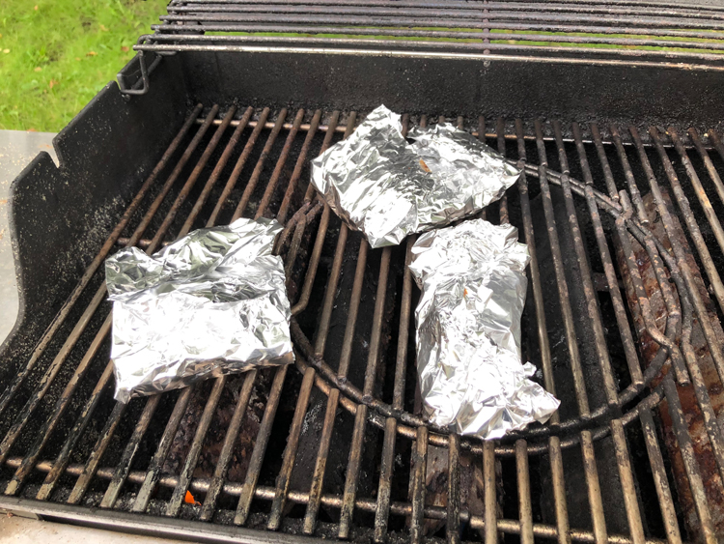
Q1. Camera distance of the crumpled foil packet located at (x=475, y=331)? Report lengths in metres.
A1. 0.437m.

